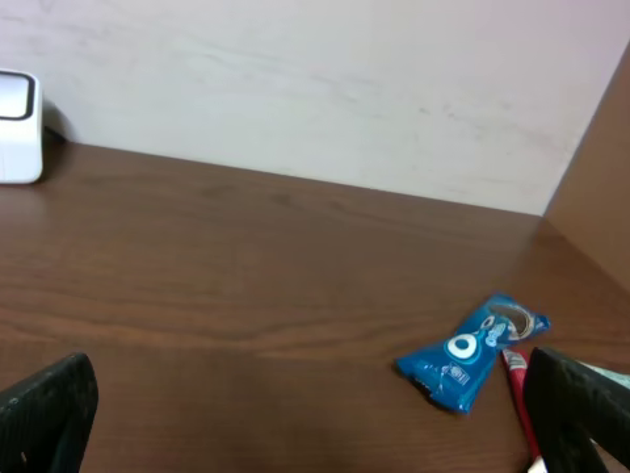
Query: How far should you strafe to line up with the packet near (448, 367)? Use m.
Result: Right: 0.106 metres.
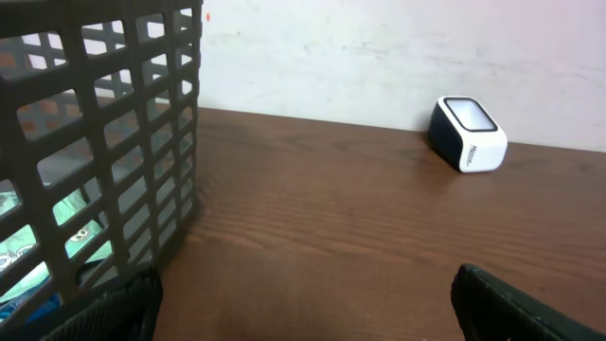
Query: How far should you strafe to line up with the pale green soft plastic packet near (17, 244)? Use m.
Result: Left: 0.213 metres.
